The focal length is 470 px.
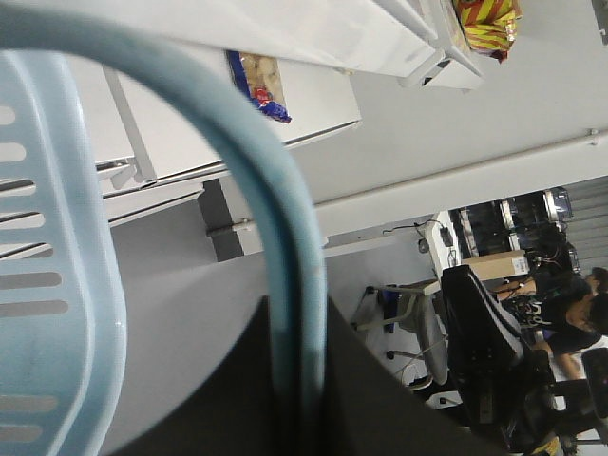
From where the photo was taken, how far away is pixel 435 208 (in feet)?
4.336

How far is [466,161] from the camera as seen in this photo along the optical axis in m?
1.266

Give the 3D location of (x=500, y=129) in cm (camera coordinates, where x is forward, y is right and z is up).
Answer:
(122.3, 53.1, 21.1)

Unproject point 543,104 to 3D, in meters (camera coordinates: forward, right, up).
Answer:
(1.177, 0.619, 0.264)

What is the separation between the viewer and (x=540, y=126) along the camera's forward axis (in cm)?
119.0

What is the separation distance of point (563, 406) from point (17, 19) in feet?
1.326

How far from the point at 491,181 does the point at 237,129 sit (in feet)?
4.244

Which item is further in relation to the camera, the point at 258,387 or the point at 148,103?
the point at 148,103

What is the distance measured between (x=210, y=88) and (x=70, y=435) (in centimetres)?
21.5

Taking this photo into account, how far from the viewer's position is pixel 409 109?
1.289 meters

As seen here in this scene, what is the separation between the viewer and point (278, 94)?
29.57 inches

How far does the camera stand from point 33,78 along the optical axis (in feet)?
0.705

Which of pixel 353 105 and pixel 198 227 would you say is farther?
pixel 198 227

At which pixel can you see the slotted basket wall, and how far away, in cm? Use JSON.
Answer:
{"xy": [47, 286], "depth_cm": 24.7}

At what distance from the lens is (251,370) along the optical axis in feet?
0.253

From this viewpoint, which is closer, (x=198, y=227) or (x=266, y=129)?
(x=266, y=129)

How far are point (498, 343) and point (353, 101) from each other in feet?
2.978

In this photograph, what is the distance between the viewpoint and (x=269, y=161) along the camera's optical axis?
0.262 feet
